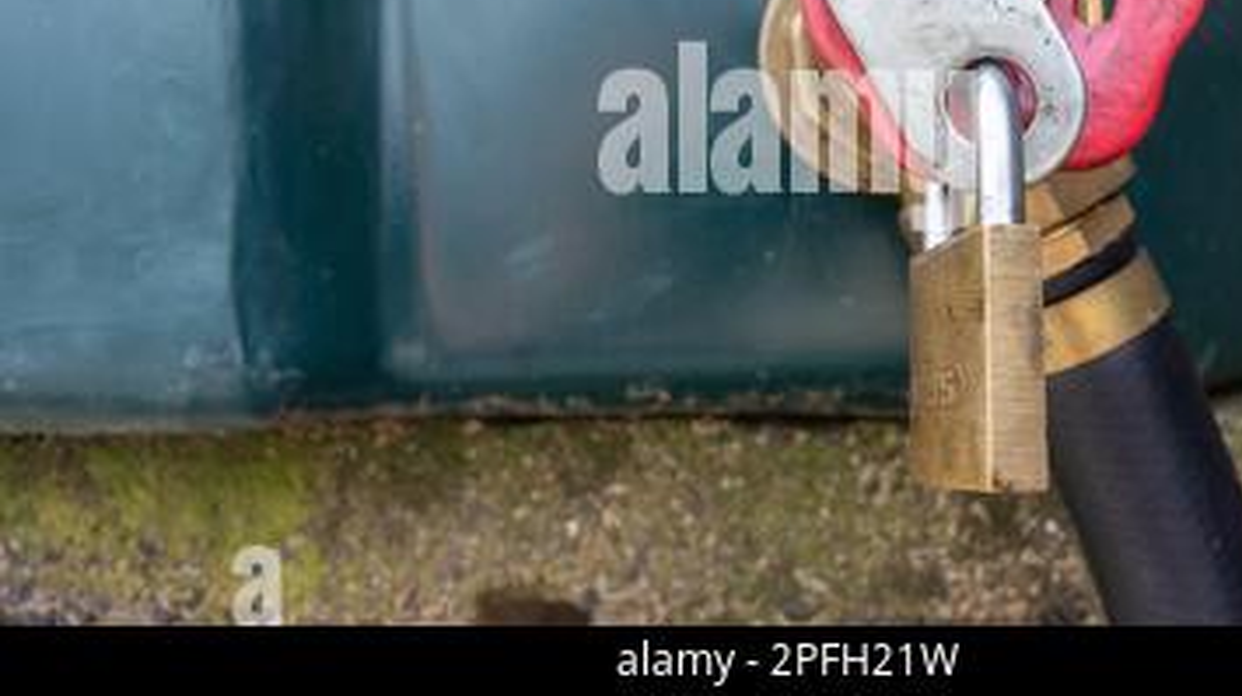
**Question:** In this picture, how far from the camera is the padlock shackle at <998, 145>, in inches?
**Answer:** About 17.7in.

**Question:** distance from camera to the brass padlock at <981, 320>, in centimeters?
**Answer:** Maybe 43.8cm.

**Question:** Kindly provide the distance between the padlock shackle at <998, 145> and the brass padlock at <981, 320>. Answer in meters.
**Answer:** It comes to 0.029m.

